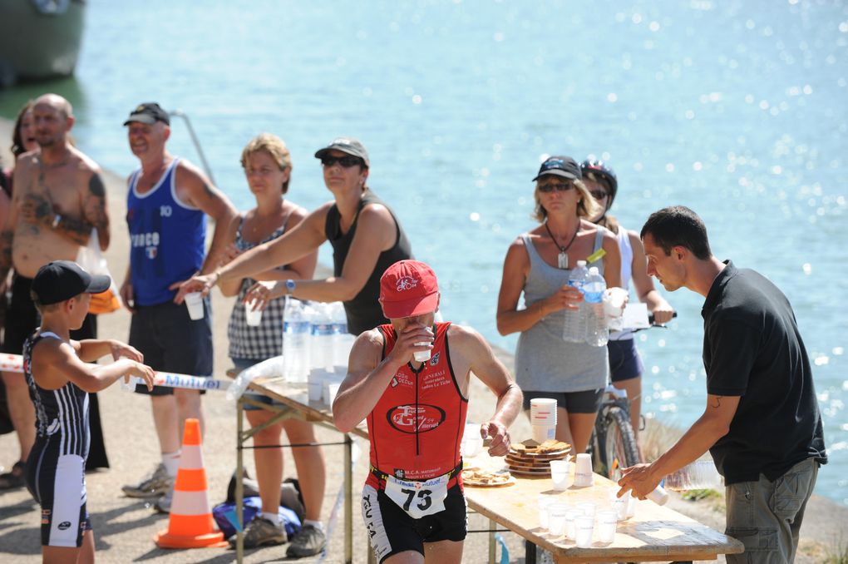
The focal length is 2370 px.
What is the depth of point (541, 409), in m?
10.523
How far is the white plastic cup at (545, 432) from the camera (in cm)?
1046.9
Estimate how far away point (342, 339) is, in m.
12.961
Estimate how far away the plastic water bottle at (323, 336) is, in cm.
1288.3
